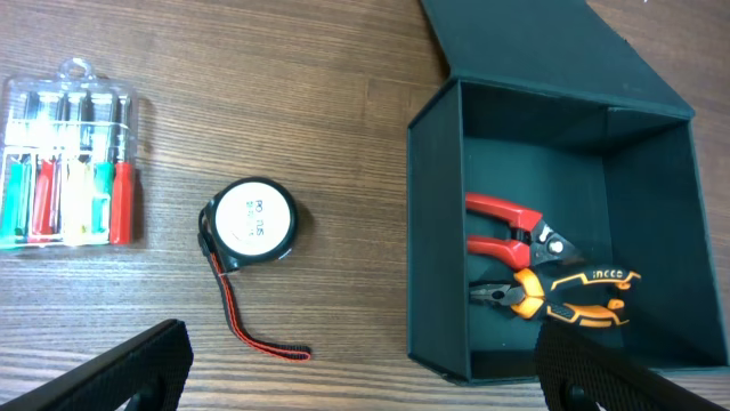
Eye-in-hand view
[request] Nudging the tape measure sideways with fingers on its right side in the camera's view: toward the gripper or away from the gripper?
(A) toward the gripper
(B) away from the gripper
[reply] B
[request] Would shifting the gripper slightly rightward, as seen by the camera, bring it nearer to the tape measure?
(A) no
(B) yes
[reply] A
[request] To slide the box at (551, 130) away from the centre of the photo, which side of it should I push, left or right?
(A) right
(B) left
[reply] B
